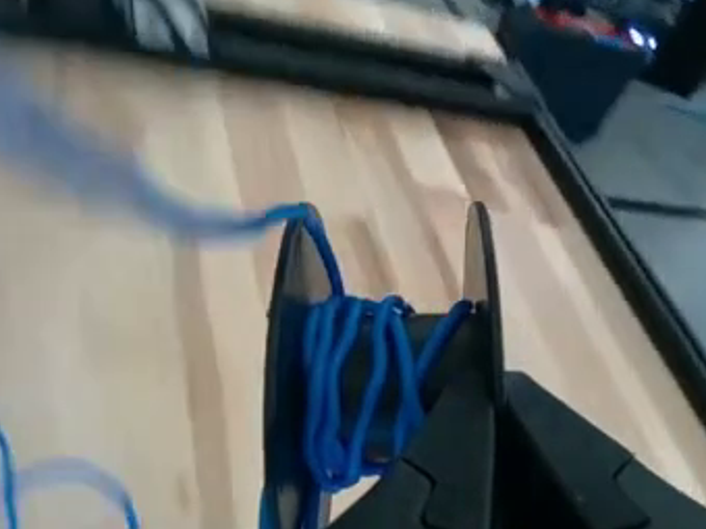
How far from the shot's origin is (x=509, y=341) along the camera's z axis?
0.403 metres

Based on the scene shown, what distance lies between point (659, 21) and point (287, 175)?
305.4 centimetres

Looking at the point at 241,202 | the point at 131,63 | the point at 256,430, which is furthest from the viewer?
the point at 131,63

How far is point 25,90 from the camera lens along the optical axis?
0.419 meters

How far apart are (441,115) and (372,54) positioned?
0.250 feet

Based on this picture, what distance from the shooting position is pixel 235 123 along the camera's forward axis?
1.520 ft

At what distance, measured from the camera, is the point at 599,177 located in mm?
2222

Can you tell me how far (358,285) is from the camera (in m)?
0.397

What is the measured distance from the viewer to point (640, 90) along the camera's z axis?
2.895 m

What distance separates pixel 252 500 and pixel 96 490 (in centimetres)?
6.1

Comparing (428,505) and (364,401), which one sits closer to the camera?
(428,505)

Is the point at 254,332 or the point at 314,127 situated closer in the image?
the point at 254,332

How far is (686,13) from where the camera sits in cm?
277.8

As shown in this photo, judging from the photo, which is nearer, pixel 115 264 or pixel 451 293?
pixel 115 264

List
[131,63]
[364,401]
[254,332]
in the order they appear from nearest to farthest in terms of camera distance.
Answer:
1. [364,401]
2. [254,332]
3. [131,63]

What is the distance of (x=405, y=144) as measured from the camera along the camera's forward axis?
0.515 metres

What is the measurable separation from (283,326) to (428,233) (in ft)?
1.097

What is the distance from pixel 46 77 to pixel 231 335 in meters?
0.214

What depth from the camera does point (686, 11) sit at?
109.39 inches

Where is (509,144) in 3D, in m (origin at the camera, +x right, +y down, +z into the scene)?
(0.136, -0.104, 0.568)

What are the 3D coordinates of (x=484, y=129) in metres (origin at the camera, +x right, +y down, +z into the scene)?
(0.115, -0.116, 0.570)

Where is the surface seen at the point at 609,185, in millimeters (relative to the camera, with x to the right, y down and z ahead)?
(877, -270, 2207)

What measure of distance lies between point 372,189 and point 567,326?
0.161m
